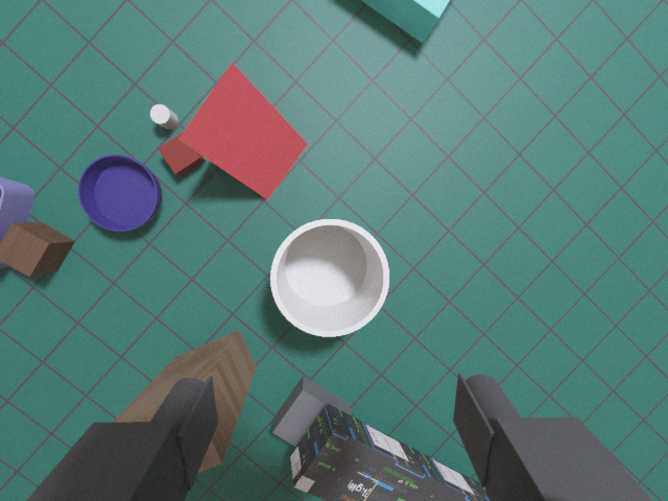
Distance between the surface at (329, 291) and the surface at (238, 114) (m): 0.180 m
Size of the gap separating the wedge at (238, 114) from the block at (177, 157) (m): 0.005 m
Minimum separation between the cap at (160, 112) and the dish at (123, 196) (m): 0.037 m
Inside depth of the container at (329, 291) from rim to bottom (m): 0.074 m
